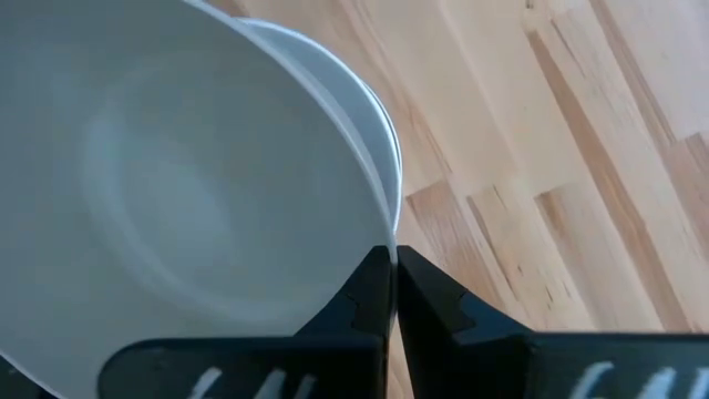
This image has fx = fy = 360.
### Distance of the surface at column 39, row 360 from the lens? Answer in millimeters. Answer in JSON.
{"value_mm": 128}

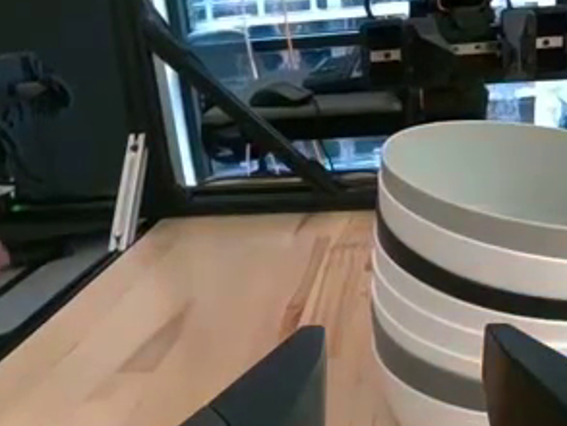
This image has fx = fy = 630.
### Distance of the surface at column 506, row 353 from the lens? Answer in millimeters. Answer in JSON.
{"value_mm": 88}

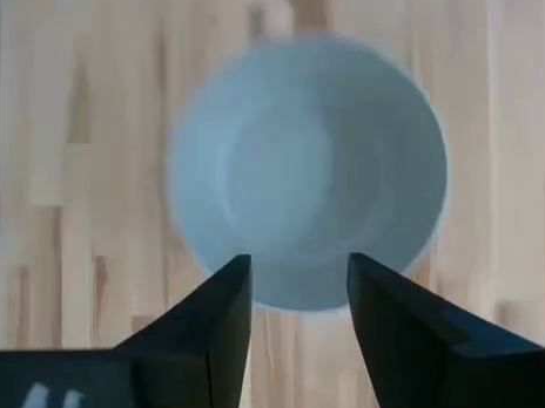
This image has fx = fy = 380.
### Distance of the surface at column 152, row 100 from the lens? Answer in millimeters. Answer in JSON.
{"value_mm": 394}

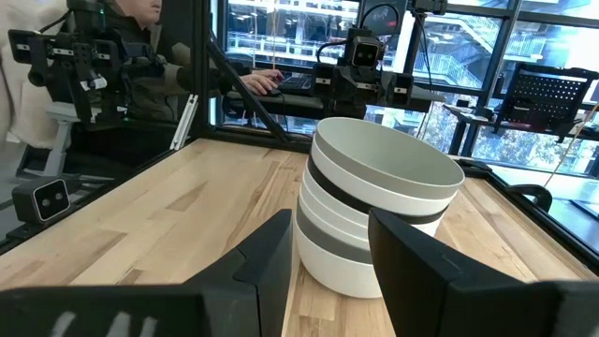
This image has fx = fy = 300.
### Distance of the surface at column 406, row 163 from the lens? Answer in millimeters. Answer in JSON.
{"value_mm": 374}

